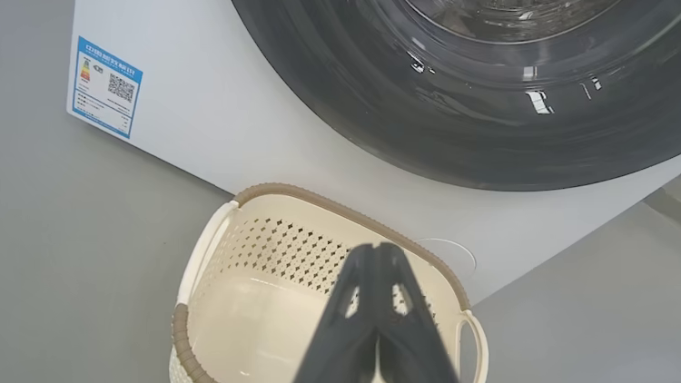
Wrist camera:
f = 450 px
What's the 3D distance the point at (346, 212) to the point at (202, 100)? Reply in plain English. Roughly 18.4 cm in a straight line.
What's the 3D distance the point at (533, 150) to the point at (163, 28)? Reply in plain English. Roughly 34.5 cm in a straight line.
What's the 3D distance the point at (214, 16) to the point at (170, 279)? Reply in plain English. Roughly 26.7 cm in a straight line.
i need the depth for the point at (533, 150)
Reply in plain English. Maybe 37.1 cm.
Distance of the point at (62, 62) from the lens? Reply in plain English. Depth: 55.7 cm.
